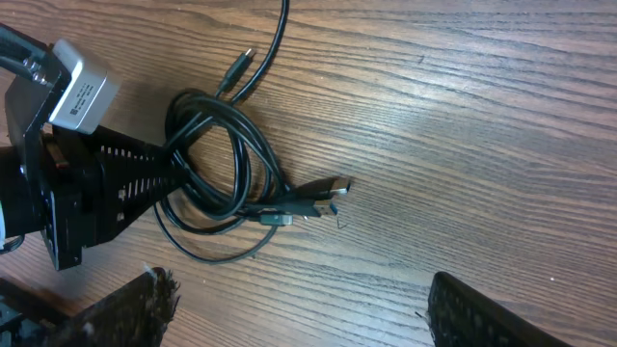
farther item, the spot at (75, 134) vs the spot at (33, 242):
The spot at (33, 242).
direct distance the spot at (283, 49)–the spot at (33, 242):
40.6 centimeters.
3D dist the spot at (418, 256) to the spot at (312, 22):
18.8 centimeters.
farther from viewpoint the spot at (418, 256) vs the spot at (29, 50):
The spot at (418, 256).
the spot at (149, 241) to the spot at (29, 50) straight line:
20.5 centimeters.
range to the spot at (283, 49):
24.0 centimeters.
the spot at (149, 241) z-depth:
31.9 centimeters.
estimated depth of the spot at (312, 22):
23.0 centimeters.
